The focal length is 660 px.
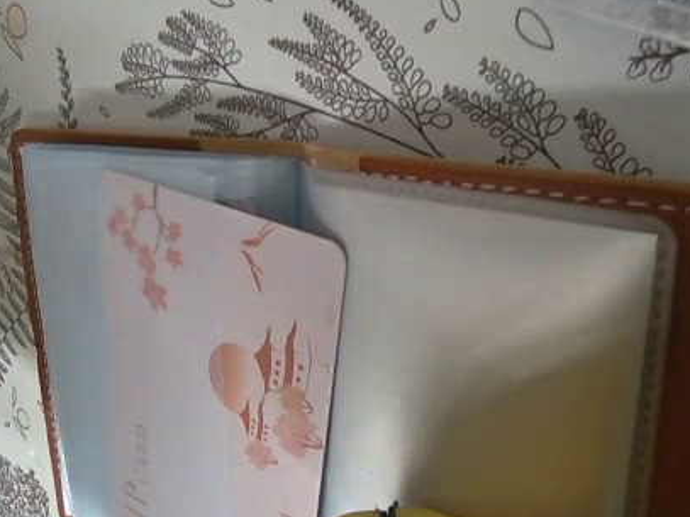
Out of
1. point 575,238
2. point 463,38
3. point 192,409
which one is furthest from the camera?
point 192,409

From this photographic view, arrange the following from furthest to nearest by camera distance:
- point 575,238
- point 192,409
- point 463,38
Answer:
1. point 192,409
2. point 463,38
3. point 575,238

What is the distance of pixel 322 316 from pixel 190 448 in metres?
0.043

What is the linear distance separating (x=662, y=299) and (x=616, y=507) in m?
0.027

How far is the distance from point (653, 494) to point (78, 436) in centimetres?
11.7

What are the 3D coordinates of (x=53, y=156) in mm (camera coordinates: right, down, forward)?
(-54, -19, 127)

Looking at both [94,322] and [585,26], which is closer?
[585,26]

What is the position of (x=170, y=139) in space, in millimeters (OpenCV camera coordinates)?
(-34, -23, 133)

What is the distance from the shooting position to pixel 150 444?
128 millimetres

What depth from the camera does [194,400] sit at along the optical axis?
0.117 m

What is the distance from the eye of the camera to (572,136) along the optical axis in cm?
8.9

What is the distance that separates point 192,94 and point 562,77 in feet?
0.229

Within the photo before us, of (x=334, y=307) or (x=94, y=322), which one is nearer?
(x=334, y=307)

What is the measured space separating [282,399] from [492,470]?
3.5 cm

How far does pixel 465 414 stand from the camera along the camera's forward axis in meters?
0.087

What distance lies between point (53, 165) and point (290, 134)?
4.7 cm

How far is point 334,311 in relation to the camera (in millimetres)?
95

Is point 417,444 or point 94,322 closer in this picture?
point 417,444

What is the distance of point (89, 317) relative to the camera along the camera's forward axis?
13.1cm

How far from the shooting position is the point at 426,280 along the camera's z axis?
3.41 inches

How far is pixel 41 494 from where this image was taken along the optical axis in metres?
0.190

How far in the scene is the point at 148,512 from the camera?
13.3 centimetres

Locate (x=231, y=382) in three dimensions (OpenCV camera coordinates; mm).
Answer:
(-19, 21, 110)
